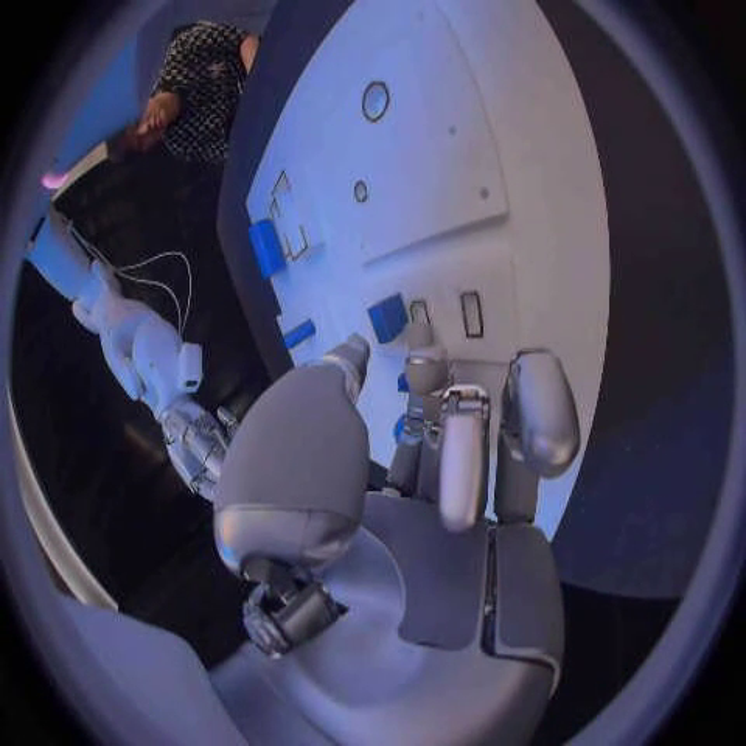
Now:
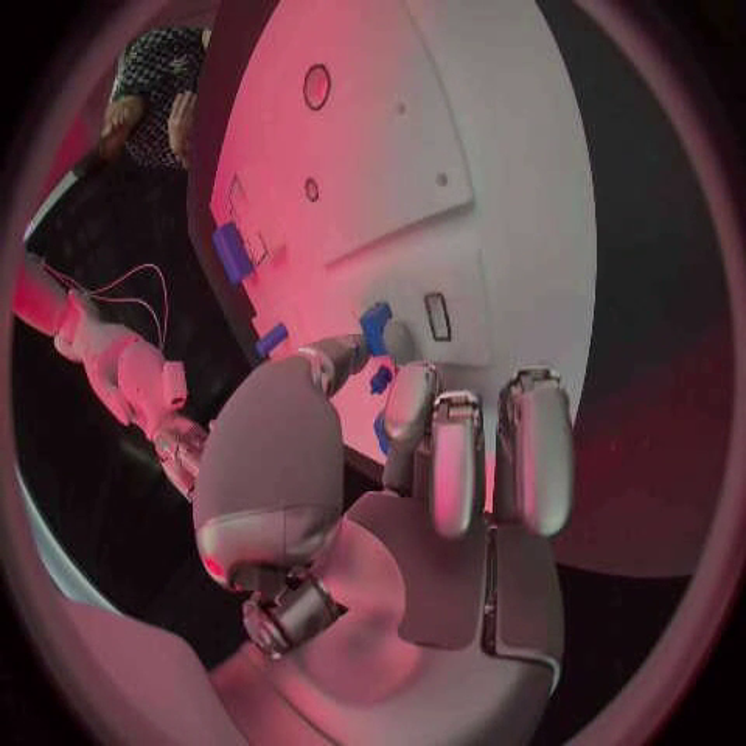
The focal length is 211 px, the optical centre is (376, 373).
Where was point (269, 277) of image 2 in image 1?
[304, 272]
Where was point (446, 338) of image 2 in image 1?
[478, 334]
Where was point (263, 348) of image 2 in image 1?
[286, 344]
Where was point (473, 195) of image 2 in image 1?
[508, 208]
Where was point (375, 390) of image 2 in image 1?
[401, 388]
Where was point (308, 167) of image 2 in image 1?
[360, 170]
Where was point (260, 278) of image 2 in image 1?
[293, 273]
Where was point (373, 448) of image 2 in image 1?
[388, 456]
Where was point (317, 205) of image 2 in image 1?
[364, 207]
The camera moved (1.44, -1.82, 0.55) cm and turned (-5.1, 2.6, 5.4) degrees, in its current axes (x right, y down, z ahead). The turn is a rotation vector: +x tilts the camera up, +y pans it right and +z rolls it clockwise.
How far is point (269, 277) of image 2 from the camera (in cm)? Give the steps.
Match in image 1: (304, 272)
Lens distortion: too large to triangulate
Depth ≈ 20.7 cm
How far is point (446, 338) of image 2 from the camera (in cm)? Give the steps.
Match in image 1: (478, 334)
Lens distortion: too large to triangulate
Depth ≈ 11.3 cm
